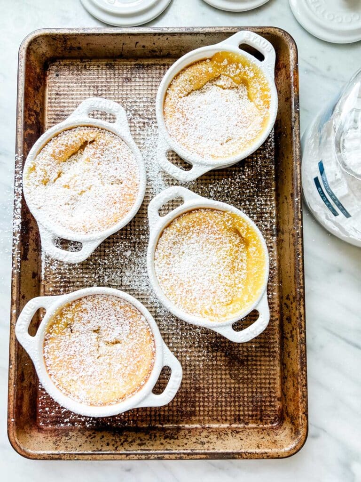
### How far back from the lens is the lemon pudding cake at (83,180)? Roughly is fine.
516 millimetres

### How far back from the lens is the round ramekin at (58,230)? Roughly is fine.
509 millimetres

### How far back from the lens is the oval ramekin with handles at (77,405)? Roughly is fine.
504 millimetres

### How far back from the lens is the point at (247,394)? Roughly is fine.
535 millimetres

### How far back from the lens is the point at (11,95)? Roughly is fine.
560 millimetres

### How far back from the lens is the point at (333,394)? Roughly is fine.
554 millimetres

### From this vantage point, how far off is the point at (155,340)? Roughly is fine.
503 millimetres

